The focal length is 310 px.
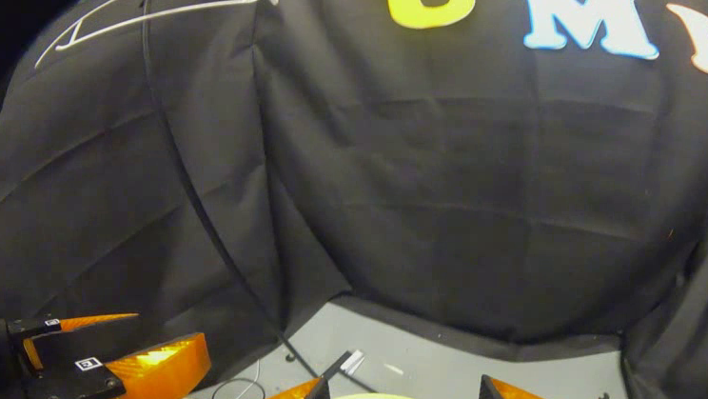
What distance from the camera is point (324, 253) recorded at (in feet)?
3.551

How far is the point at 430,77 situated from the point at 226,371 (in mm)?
1201

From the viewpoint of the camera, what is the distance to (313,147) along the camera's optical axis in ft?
3.217

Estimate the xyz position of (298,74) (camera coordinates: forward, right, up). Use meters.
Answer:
(0.954, -0.201, 0.486)

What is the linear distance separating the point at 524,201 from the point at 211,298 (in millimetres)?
963

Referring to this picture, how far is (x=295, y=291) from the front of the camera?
109.5 cm

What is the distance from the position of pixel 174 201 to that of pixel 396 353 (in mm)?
858

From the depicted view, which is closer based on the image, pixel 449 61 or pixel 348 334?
pixel 449 61

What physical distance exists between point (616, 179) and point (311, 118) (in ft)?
2.971

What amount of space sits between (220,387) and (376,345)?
57.5cm

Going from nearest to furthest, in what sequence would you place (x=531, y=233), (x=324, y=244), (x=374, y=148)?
(x=531, y=233), (x=374, y=148), (x=324, y=244)

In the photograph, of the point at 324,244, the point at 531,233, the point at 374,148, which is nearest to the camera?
the point at 531,233

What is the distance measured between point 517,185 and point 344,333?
76.5 centimetres

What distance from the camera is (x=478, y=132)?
2.372 ft

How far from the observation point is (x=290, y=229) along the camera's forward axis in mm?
1056

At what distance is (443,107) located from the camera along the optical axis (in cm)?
75.6

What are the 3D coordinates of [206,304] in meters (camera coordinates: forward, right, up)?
(0.831, -0.481, -0.341)

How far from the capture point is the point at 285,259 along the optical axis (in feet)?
3.581

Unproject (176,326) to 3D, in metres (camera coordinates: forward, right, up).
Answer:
(0.757, -0.573, -0.398)

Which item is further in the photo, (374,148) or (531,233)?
(374,148)

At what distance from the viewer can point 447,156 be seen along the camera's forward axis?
0.786 m

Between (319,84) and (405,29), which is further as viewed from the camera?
(319,84)

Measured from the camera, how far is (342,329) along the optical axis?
96.8 centimetres
